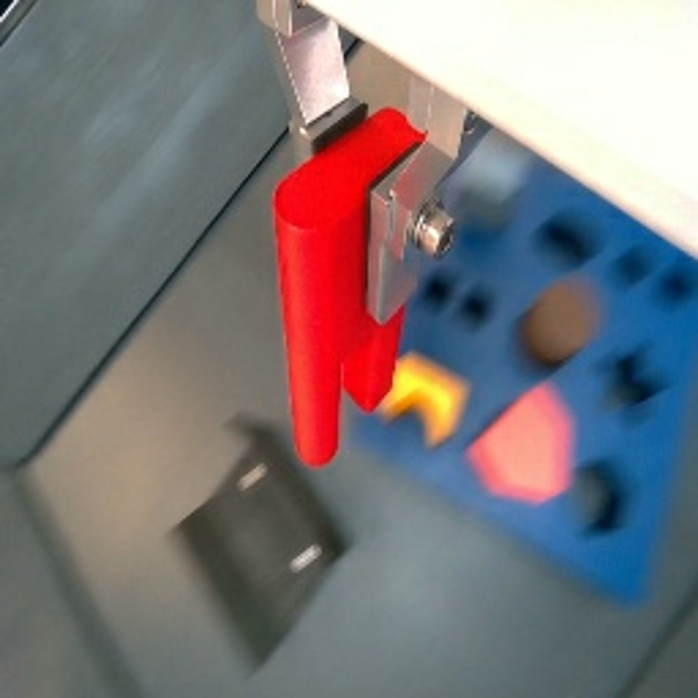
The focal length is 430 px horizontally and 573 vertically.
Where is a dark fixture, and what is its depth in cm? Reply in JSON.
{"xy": [260, 541], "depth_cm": 39.4}
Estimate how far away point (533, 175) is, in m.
0.363
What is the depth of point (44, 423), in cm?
45.1
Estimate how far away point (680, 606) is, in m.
0.335
